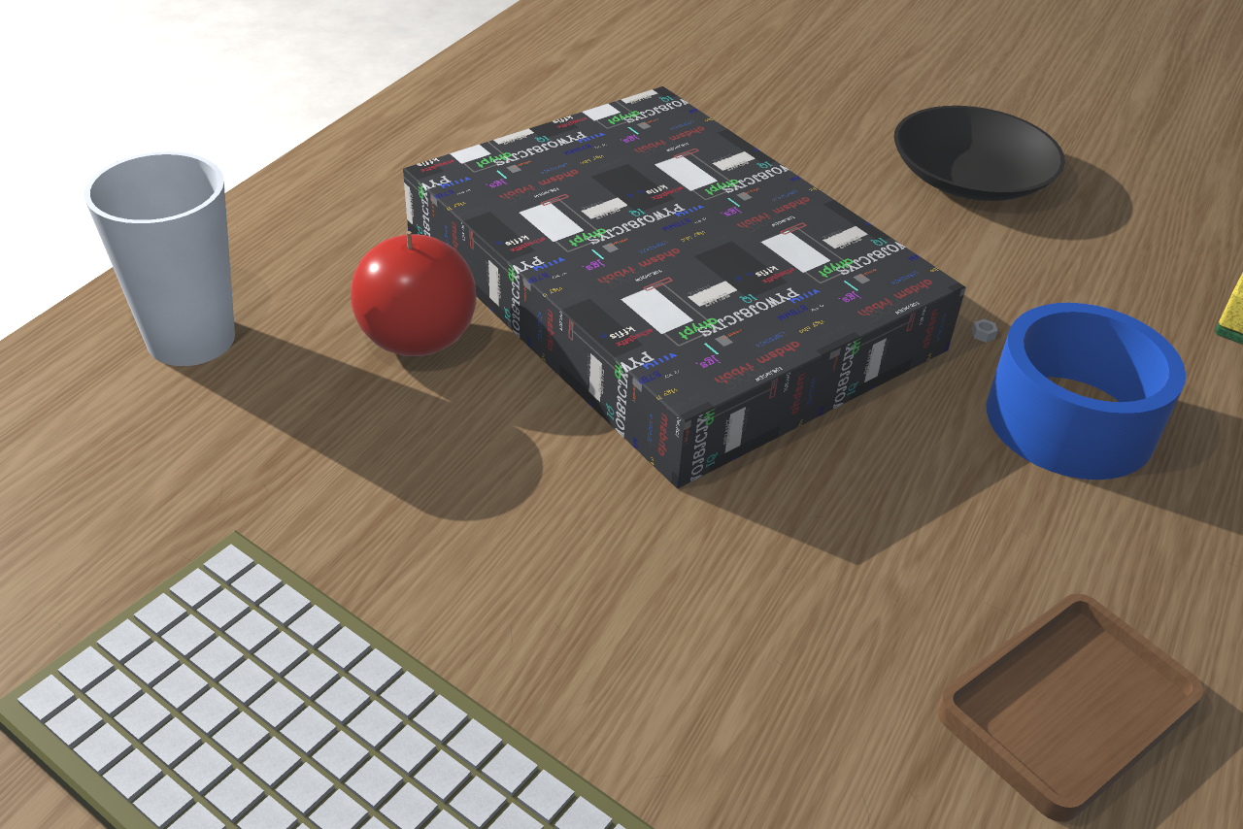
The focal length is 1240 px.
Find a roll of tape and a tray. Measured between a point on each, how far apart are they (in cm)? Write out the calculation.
Roll of tape: pixel (1097, 362), depth ≈ 71.2 cm
Tray: pixel (1068, 705), depth ≈ 55.2 cm
Offset in the image plane ≈ 17.5 cm
Depth offset = 71.2 − 55.2 = 16.0 cm
Total distance = √(offset in the image plane² + depth offset²) = √(17.5² + 16.0²) = 23.7 cm
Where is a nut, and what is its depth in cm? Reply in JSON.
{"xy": [985, 330], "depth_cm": 74.6}
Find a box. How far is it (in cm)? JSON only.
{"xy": [682, 277], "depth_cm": 70.3}
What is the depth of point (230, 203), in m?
0.823
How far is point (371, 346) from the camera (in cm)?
72.0
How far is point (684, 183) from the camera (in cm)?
77.6
